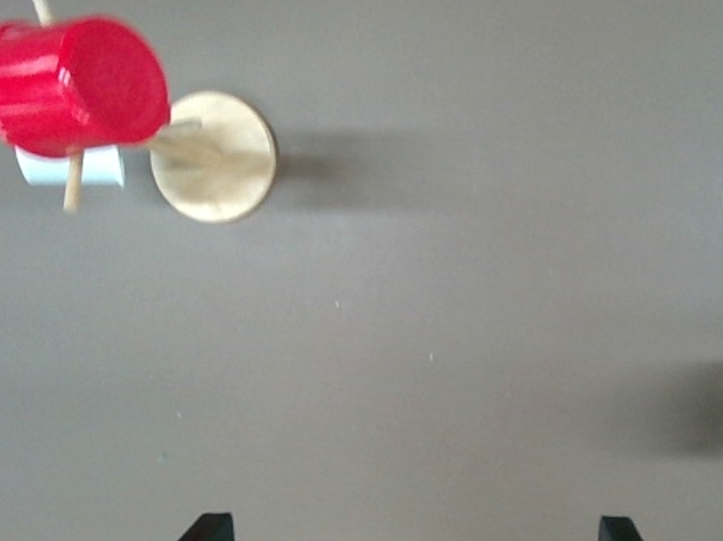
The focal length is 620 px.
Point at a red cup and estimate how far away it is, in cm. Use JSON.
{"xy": [64, 88], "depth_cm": 30.2}
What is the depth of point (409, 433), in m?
0.634
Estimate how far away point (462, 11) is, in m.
0.582
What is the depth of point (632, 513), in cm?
62.9
